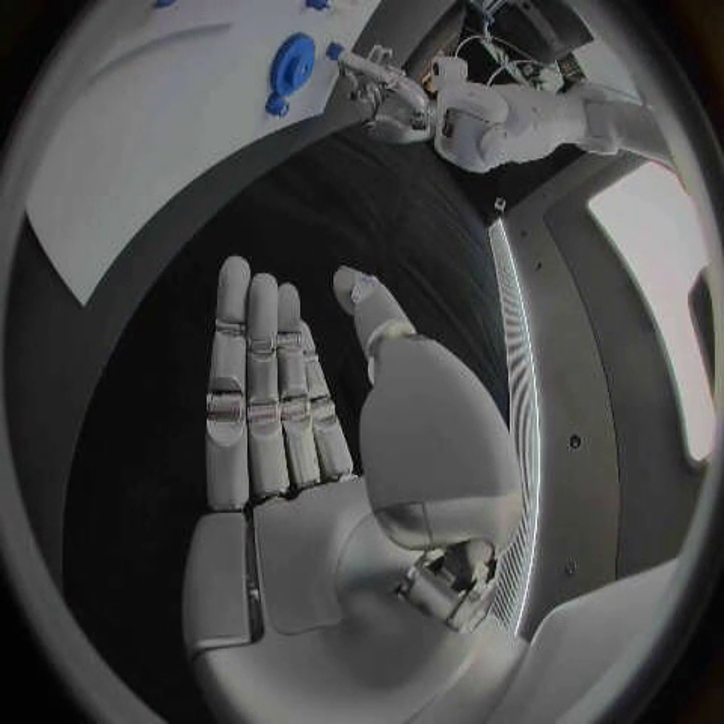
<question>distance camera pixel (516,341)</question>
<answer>about 1.46 meters</answer>
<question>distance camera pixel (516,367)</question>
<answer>about 1.35 meters</answer>
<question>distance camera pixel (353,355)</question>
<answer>about 0.66 meters</answer>
